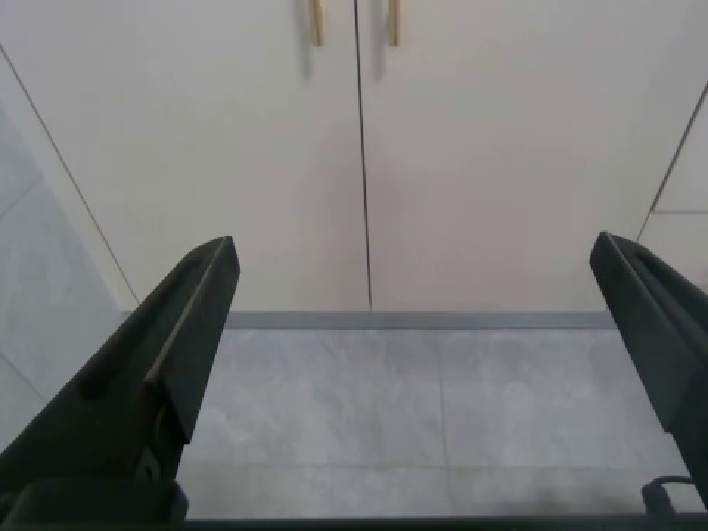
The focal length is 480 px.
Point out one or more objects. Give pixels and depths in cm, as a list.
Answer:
- grey floor (400, 398): 79.1 cm

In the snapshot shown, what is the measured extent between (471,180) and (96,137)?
446mm

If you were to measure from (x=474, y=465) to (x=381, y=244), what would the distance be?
0.360 metres

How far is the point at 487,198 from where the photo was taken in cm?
60.9

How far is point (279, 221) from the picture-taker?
65.0 cm

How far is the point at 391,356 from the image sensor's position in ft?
2.790

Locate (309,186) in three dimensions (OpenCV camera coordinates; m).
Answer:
(-0.056, -0.100, 0.608)

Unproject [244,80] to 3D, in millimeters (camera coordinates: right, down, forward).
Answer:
(-116, -196, 515)

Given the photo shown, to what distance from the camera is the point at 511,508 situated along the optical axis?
2.166ft

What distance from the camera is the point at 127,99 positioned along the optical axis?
0.536 metres

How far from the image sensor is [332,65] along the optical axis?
0.499m

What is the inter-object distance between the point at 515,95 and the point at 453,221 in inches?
7.27

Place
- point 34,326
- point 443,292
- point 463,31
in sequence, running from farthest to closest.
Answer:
1. point 443,292
2. point 34,326
3. point 463,31

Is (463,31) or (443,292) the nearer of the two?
(463,31)

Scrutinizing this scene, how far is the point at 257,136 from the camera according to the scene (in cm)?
56.1

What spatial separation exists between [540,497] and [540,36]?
60.0cm

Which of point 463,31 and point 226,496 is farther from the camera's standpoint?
point 226,496

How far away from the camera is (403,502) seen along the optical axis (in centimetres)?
67.2
